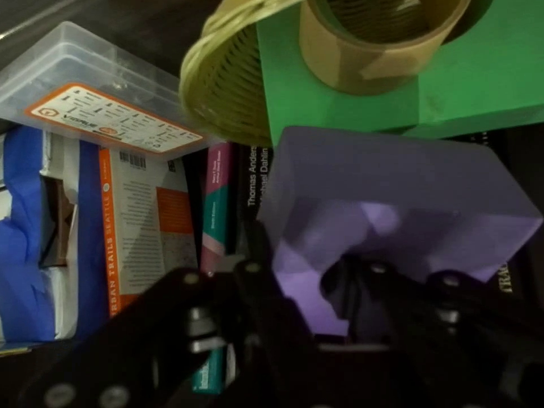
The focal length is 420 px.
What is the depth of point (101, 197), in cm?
36.5
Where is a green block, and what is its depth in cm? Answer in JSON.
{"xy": [497, 83], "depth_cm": 18.8}
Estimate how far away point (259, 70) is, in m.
0.247
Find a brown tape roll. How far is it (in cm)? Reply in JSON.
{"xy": [384, 27], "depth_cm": 21.3}
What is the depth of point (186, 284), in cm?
11.5
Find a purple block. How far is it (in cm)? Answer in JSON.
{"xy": [417, 203], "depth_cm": 12.2}
